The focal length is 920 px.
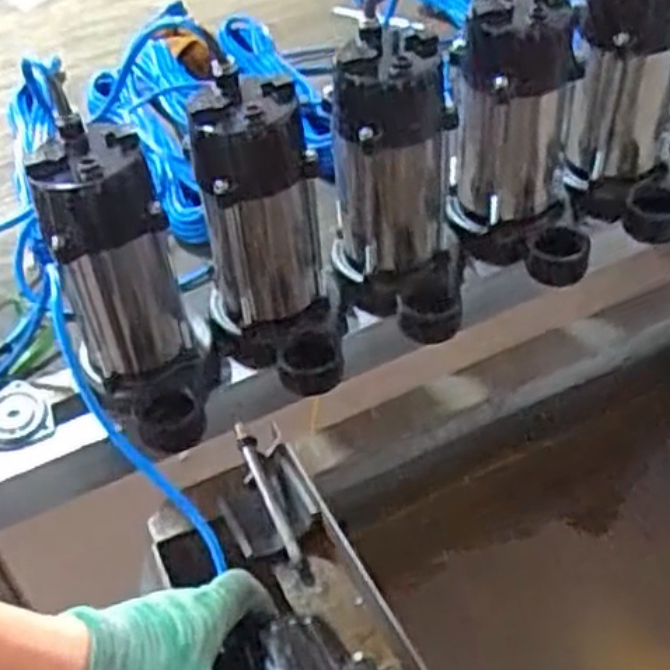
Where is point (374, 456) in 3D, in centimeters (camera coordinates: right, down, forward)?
(3.3, 10.2, 78.3)

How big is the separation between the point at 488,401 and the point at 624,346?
138 millimetres

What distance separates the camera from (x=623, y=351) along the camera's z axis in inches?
32.70

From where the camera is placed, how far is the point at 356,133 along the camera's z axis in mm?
762

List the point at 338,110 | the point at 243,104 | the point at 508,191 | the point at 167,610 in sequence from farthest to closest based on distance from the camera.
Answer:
the point at 508,191 > the point at 338,110 > the point at 243,104 > the point at 167,610

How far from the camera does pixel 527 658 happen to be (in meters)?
0.794

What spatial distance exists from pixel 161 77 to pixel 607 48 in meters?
0.543

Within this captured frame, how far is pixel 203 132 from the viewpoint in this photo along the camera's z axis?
27.62 inches

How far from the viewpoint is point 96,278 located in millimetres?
724

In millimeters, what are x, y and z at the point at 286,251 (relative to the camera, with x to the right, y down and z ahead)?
(-42, -72, 791)

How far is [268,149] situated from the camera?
28.11 inches

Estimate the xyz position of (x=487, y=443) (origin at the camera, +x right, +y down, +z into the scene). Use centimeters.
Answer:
(14.1, 10.1, 87.4)

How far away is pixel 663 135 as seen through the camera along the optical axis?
3.084ft

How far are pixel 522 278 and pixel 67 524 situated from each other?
22.20 inches

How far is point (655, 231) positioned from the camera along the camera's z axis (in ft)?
2.965

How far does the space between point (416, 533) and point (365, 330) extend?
0.625 ft

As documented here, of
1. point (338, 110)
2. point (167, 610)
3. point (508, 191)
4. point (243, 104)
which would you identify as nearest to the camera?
point (167, 610)

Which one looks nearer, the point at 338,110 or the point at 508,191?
the point at 338,110

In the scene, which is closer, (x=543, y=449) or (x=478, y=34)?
(x=478, y=34)

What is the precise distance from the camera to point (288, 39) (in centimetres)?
141.3

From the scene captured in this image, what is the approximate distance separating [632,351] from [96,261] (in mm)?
471

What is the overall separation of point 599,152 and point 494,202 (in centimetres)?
12.5
